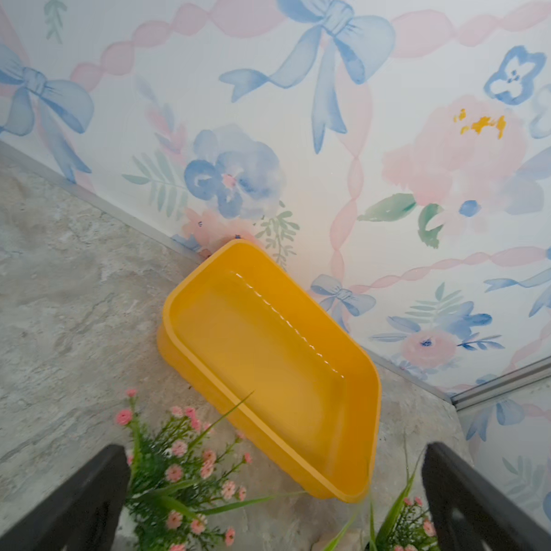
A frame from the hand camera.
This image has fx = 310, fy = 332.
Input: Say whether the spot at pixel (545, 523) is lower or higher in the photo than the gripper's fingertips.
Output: lower
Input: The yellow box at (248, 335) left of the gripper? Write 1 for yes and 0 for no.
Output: 1
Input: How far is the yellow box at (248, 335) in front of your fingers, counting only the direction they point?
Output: ~35.1 centimeters
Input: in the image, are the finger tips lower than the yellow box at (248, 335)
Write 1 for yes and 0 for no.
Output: 1
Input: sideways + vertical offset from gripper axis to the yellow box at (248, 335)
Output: left: 4.7 centimeters; down: 21.7 centimeters
